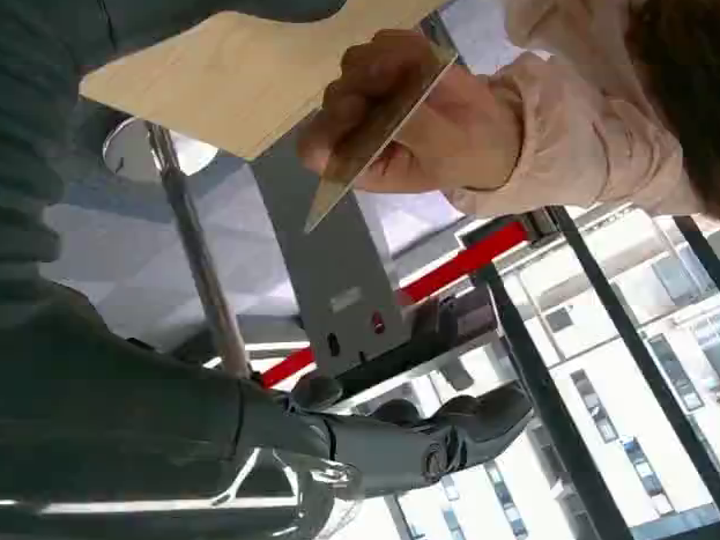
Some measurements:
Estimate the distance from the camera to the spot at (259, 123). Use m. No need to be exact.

0.6

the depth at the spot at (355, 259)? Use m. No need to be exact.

1.0

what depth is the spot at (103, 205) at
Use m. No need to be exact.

1.7

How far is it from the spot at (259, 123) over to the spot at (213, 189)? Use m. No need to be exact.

1.4

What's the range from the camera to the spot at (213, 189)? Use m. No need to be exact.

1.9

